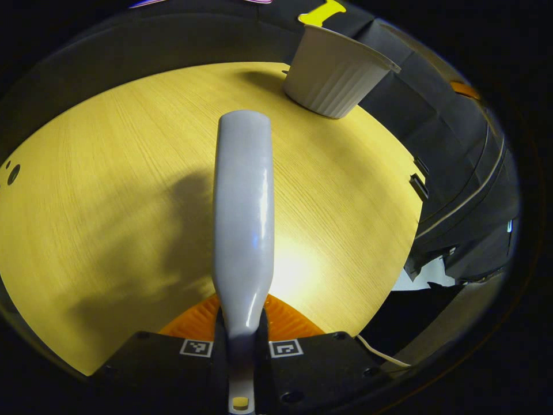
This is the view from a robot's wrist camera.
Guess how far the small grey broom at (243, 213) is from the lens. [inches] Roughly 3.6 in.
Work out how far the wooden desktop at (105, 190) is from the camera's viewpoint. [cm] Roughly 12.2 cm.
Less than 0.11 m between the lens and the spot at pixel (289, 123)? Nope.
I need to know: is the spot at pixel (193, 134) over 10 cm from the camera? Yep.
